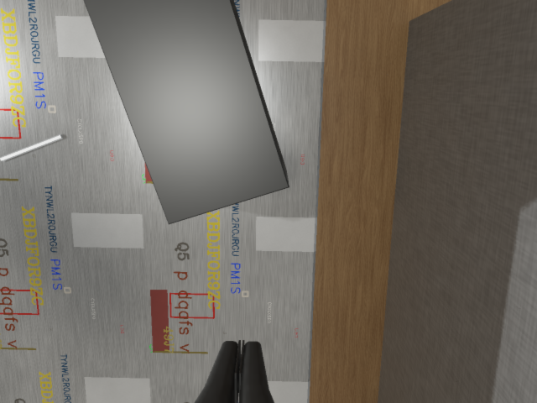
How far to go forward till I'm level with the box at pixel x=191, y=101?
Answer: around 13.6 centimetres
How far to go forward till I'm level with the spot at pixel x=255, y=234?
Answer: around 20.4 centimetres
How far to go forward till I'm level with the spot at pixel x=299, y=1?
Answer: around 20.6 centimetres
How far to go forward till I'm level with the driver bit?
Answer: around 20.3 centimetres
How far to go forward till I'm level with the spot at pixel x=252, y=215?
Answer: around 20.4 centimetres
